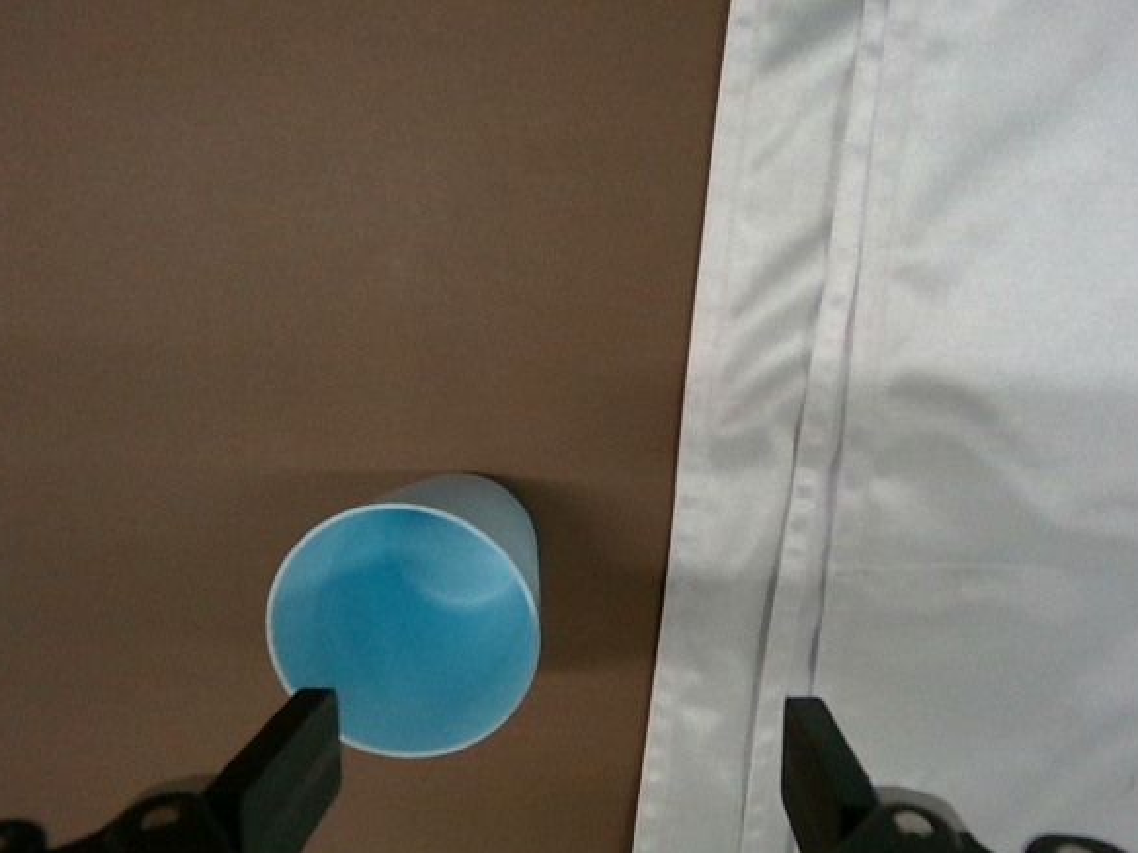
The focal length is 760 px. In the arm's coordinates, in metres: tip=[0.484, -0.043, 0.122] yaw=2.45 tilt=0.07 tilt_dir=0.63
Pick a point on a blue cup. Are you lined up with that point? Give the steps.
Blue cup: pixel (405, 600)
Where the gripper would land: (588, 554)
Gap right in the picture ≈ -0.069 m
Gap up in the picture ≈ -0.014 m
Picture right, in the arm's axes = (cos(yaw), sin(yaw)) = (cos(2.45), sin(2.45)) = (-0.770, 0.638)
Picture up, in the arm's axes = (-sin(yaw), cos(yaw)) = (-0.638, -0.770)
Move = gap right × picture right + gap up × picture up = -0.069 × (-0.770, 0.638) + (-0.014) × (-0.638, -0.770) = (0.062, -0.033) m
New position = tip + move = (0.484, -0.043) + (0.062, -0.033) = (0.546, -0.076) m
Distance to move = √(0.062² + (-0.033)²) = 0.070 m
Lined up (within 0.02 m)? 0.070 ≥ 0.02, so no
